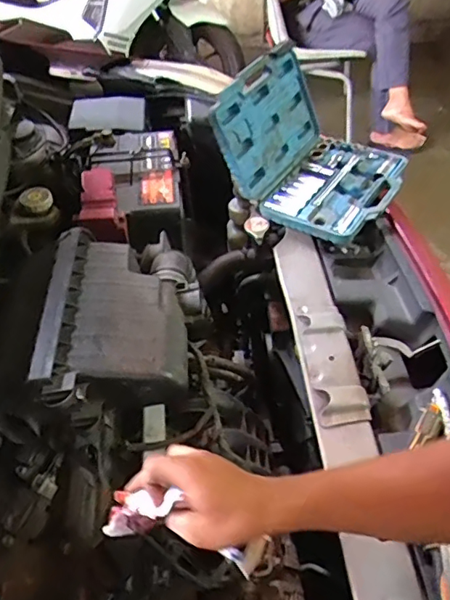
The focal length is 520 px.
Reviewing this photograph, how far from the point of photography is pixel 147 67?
114.7 cm

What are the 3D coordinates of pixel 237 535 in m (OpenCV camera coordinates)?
(0.011, 0.203, 0.457)

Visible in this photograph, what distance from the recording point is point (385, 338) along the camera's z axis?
75.0 cm

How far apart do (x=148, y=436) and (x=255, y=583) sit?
218 millimetres

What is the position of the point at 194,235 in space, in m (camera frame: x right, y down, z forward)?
(-0.069, -0.146, 1.179)

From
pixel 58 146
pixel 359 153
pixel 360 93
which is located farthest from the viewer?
pixel 360 93

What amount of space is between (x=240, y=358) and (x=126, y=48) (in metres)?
1.612

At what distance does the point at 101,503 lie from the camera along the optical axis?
64.1 cm

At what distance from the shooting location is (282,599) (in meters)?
0.643

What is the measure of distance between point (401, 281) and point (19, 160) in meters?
0.766

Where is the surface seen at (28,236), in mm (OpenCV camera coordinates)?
(-318, -104, 845)

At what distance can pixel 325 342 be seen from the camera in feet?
2.382

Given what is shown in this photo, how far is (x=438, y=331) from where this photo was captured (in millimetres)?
741

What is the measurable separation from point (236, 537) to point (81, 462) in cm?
26.5

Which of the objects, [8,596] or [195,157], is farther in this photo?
[195,157]

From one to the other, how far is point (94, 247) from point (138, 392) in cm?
22.6

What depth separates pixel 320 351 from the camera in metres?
0.719

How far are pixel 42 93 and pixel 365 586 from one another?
1.030 m

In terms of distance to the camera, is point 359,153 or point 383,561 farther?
point 359,153

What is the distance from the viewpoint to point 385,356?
2.348 ft

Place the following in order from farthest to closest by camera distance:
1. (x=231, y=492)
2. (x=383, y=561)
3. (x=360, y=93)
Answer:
(x=360, y=93) → (x=383, y=561) → (x=231, y=492)

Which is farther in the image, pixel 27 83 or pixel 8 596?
pixel 27 83

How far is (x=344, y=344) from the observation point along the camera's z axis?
0.727 m
